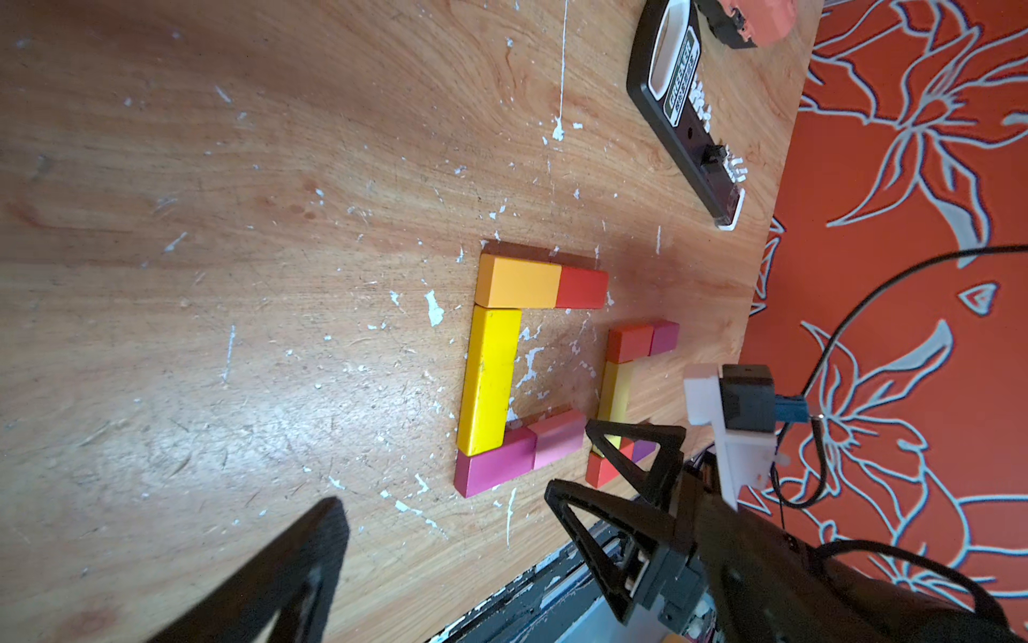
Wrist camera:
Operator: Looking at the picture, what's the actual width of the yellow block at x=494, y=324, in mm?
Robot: 32
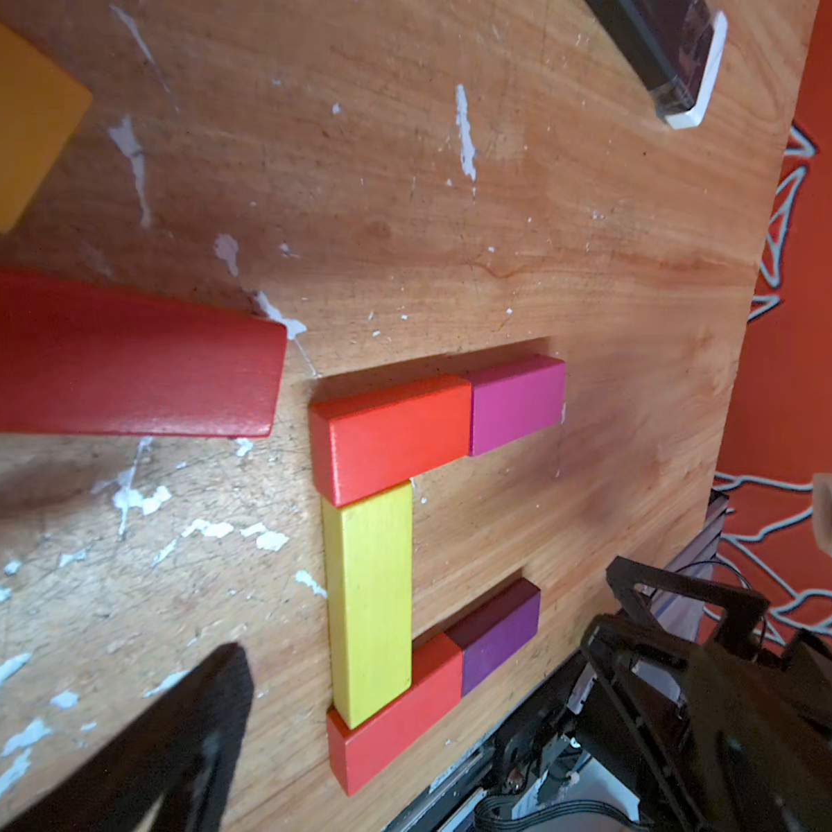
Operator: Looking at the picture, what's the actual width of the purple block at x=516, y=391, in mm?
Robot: 31
